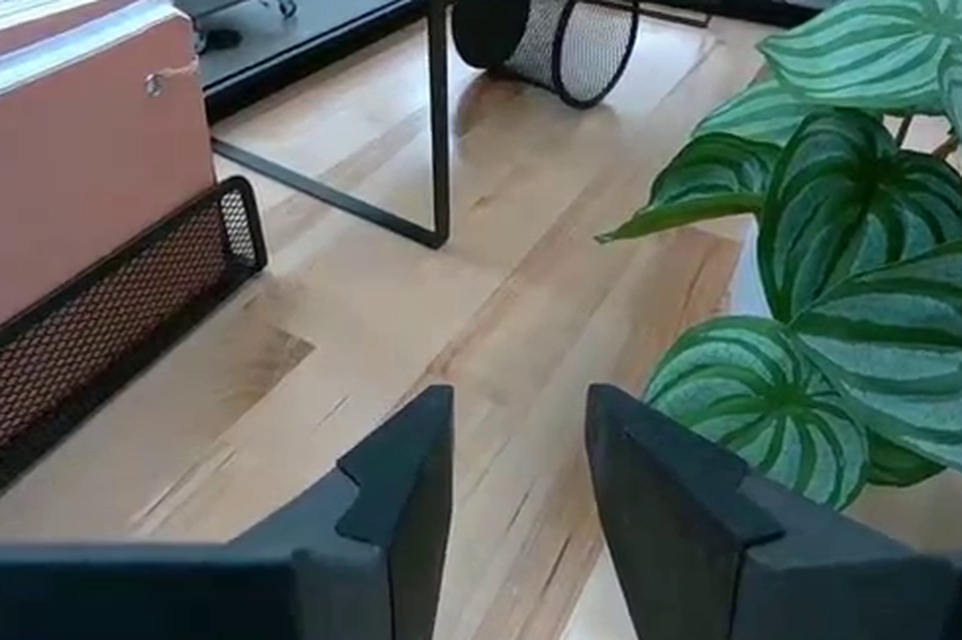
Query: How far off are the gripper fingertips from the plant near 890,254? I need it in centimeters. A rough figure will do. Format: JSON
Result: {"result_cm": 12}
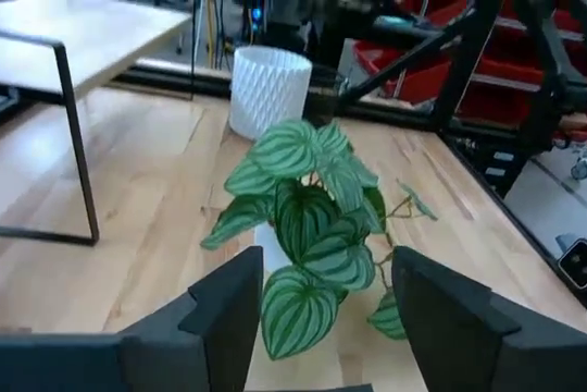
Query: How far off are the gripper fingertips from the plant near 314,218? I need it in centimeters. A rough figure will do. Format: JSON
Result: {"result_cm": 16}
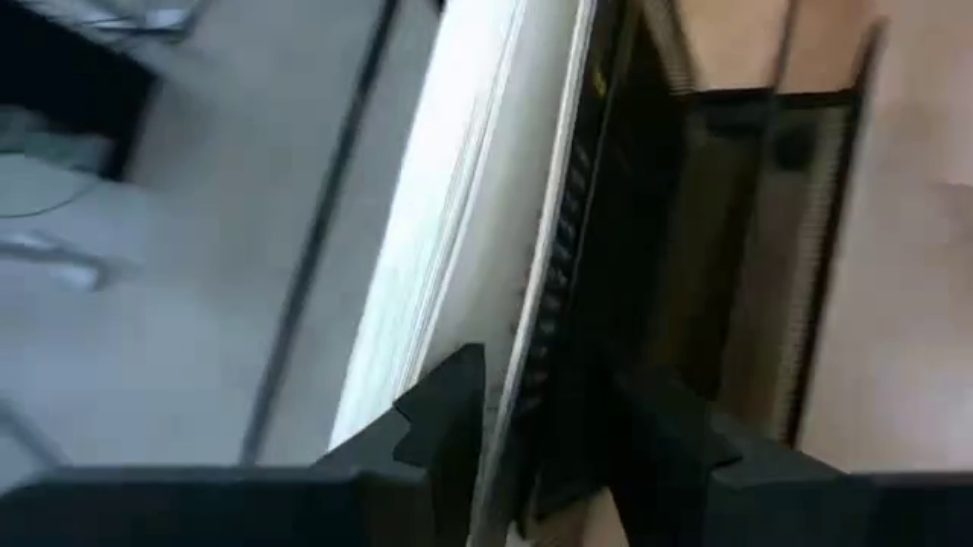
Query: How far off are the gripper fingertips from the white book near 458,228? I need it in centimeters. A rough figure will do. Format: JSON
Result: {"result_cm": 3}
